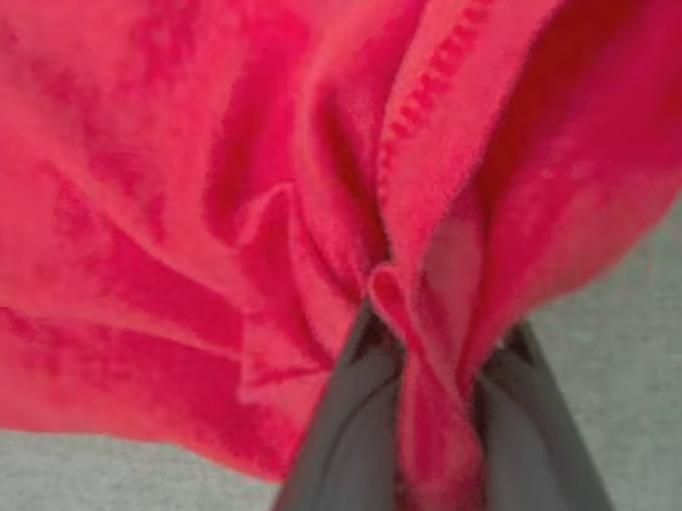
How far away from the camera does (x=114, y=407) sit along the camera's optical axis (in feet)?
0.554

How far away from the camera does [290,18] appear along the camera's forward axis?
0.451ft

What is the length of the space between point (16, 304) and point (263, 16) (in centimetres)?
9.2

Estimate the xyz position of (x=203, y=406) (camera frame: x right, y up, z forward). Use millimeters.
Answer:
(-32, -36, 162)

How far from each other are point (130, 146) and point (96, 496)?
0.094 m

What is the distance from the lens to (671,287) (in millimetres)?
132

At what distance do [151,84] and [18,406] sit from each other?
0.293 feet

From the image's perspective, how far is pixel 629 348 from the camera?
135mm

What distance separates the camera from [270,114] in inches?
5.67

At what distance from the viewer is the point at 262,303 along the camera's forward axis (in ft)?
0.475

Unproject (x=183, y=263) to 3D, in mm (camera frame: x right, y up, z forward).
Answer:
(-34, -2, 151)

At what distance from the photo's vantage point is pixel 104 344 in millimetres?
169

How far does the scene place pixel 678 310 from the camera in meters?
0.132

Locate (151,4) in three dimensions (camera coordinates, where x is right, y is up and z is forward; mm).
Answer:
(-42, 56, 149)

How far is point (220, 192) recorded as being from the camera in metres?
0.147
